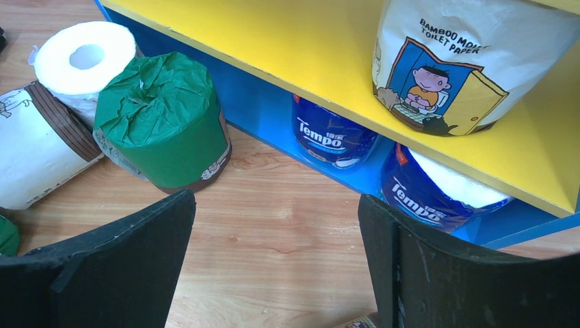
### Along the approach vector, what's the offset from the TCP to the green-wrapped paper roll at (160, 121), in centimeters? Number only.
12.0

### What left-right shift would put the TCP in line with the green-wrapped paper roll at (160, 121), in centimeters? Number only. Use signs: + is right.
-11.1

